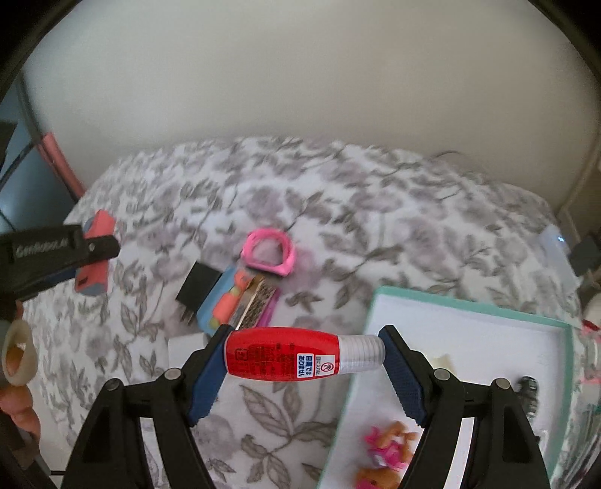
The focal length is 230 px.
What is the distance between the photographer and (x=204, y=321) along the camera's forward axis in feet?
0.66

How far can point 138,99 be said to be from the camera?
0.40 metres

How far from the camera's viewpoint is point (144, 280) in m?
0.27

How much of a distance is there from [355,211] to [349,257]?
73 millimetres

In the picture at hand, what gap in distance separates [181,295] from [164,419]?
0.650 feet

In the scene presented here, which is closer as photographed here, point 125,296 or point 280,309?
point 280,309

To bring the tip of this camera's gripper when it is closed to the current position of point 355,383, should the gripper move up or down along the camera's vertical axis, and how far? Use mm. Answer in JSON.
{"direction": "down", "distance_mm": 67}

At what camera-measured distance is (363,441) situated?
153mm

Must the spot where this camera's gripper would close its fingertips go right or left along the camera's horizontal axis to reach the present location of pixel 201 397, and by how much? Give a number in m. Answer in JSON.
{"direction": "left", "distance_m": 0.037}

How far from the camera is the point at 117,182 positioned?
456mm

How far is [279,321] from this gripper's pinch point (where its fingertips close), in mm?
101

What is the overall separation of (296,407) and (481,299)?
0.23 metres

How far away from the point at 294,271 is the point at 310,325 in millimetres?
63

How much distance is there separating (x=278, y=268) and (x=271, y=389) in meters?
0.12

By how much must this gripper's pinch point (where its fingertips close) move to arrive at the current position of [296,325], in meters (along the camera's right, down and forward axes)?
(-0.009, 0.023, 0.091)

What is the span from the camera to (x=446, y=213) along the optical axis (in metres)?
0.28

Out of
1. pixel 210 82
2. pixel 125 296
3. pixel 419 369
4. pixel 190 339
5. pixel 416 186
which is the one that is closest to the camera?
pixel 419 369

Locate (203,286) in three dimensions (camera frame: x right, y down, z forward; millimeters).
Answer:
(-104, 22, 221)

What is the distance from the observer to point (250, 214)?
0.977 feet

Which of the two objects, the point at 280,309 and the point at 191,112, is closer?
the point at 280,309

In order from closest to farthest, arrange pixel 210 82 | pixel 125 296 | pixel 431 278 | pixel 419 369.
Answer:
pixel 419 369 → pixel 431 278 → pixel 125 296 → pixel 210 82

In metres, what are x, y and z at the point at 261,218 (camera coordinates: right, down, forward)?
(-0.056, -0.061, 0.296)

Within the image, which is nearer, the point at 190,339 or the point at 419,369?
the point at 419,369

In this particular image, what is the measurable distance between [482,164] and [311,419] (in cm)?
51.8

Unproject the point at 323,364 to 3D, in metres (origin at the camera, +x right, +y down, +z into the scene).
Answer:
(0.008, 0.043, 0.095)

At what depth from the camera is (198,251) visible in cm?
28.2

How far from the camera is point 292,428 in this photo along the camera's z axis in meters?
0.17
